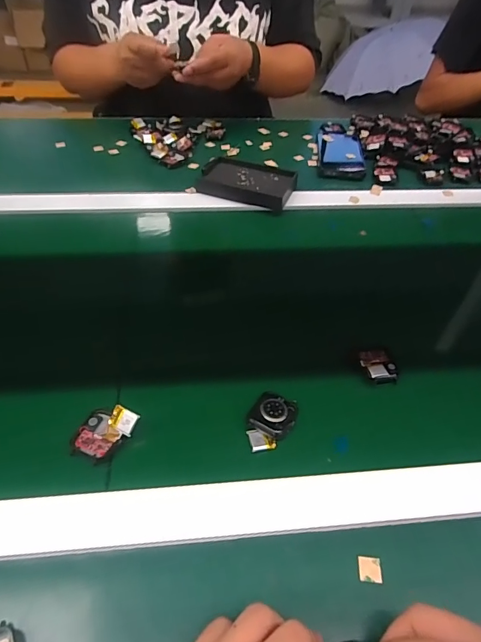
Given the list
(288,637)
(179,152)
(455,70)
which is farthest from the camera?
(455,70)

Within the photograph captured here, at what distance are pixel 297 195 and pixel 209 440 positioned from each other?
41.5 centimetres

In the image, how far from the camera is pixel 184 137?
735mm

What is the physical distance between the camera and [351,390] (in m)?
0.44

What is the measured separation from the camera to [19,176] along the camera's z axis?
2.297ft

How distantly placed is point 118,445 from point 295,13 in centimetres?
92.0

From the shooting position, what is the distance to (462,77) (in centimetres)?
109.6

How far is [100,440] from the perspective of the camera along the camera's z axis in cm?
35.3

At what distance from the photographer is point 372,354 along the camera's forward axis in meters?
0.43

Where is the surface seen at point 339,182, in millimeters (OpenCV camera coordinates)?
(165, -230, 693)

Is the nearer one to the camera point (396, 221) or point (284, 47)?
point (396, 221)

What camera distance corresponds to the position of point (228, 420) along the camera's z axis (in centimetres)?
41.6

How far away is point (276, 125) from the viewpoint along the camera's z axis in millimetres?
839

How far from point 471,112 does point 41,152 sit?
4.595 feet

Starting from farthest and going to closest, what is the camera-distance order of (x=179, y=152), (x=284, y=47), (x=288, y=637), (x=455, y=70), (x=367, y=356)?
(x=455, y=70) > (x=284, y=47) > (x=179, y=152) > (x=367, y=356) > (x=288, y=637)

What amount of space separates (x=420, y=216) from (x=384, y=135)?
185mm

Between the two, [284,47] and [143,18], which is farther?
[284,47]

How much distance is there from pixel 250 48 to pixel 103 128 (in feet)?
1.00

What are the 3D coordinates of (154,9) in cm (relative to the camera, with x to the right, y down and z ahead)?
(-16.2, -58.2, 78.0)

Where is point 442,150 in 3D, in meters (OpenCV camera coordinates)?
(0.358, -0.303, 0.740)

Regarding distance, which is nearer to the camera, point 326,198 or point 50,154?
point 326,198

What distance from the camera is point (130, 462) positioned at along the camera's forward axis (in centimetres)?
35.4

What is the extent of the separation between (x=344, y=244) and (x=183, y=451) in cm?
45.3
